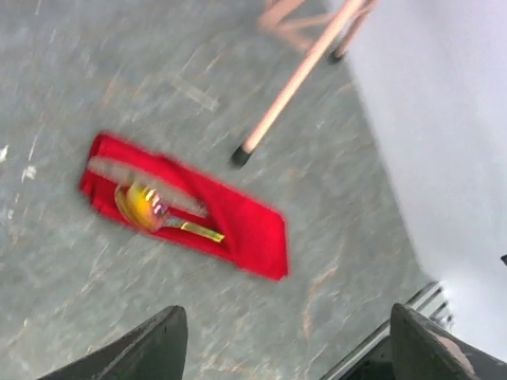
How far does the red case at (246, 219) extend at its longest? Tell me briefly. The longest measurement of the red case at (246, 219) is around 24.0 cm.
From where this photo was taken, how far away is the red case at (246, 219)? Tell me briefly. Measured from the camera, the red case at (246, 219) is 53.0 cm away.
